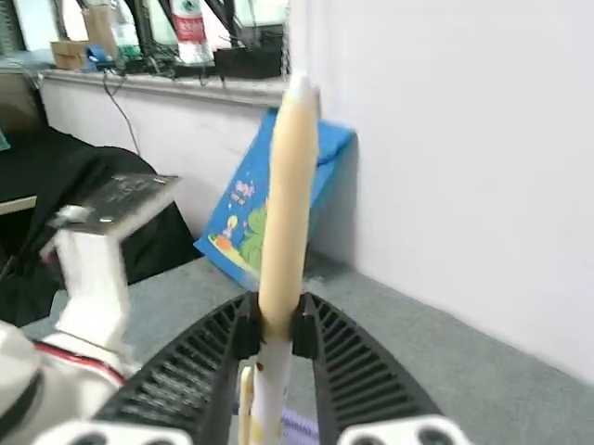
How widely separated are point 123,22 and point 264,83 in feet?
2.333

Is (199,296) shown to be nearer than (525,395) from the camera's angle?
No

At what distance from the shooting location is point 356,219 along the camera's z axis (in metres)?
0.627

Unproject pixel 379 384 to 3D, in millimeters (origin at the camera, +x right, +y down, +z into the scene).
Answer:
(16, 34, 89)

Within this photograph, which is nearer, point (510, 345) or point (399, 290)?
point (510, 345)

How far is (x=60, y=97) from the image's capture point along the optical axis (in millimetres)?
1423

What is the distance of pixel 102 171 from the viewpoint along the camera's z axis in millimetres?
817

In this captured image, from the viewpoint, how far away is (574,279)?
16.80 inches

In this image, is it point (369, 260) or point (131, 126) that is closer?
point (369, 260)

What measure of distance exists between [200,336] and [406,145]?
0.464 metres

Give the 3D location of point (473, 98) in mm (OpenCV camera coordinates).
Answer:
(178, -132, 447)

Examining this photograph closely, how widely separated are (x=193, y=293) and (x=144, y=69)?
62.0cm

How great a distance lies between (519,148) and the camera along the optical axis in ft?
1.406

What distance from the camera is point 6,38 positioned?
1.662m

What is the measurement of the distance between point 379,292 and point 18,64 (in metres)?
1.657

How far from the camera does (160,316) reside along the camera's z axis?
0.560 m

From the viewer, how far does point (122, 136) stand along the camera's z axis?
44.68 inches

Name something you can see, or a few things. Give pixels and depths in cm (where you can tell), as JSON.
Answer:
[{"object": "thin dark cable", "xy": [116, 108]}, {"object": "white panel", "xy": [445, 138], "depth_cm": 48.4}, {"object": "cardboard box", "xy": [70, 53], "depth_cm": 125.6}, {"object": "pale ledge", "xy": [167, 86], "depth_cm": 85.0}, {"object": "blue package", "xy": [243, 209], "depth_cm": 64.5}]
